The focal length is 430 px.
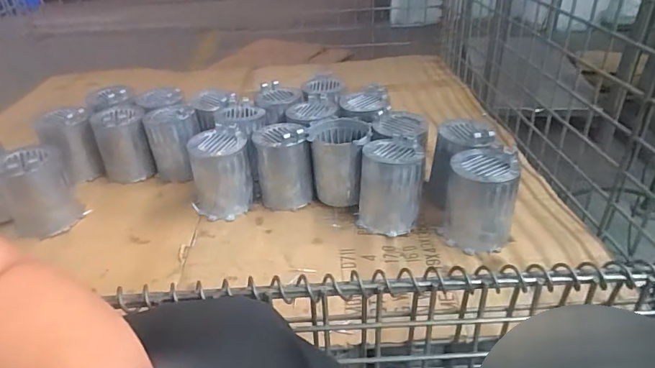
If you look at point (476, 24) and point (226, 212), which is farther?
point (476, 24)

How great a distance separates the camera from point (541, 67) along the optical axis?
2.302 feet

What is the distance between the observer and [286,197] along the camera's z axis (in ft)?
2.277

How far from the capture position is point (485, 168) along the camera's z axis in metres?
0.550

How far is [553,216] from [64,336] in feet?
1.967

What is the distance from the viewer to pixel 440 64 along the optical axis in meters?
1.136

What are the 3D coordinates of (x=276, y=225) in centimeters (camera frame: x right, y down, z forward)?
(-7.6, 6.2, 65.0)

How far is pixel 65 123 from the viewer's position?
724 millimetres

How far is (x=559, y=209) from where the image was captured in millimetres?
634

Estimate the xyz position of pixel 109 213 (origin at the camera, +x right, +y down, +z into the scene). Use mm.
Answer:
(-353, 48, 700)

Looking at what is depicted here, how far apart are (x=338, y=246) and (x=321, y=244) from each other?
0.082 ft

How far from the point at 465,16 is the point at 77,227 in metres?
0.919

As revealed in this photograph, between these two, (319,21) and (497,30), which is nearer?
(497,30)

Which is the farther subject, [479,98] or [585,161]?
[479,98]

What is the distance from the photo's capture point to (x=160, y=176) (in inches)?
30.33

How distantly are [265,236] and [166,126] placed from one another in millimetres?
253

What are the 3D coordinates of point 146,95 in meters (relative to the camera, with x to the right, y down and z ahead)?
(-0.343, -0.167, 0.818)

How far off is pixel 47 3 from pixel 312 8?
2.461 feet

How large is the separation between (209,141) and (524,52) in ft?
1.838

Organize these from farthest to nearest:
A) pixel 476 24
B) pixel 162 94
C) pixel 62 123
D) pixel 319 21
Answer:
pixel 319 21, pixel 476 24, pixel 162 94, pixel 62 123

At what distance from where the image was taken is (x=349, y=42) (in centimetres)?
129.4

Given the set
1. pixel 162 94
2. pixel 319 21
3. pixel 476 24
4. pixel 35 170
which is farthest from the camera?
pixel 319 21

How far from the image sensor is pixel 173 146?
0.729 metres
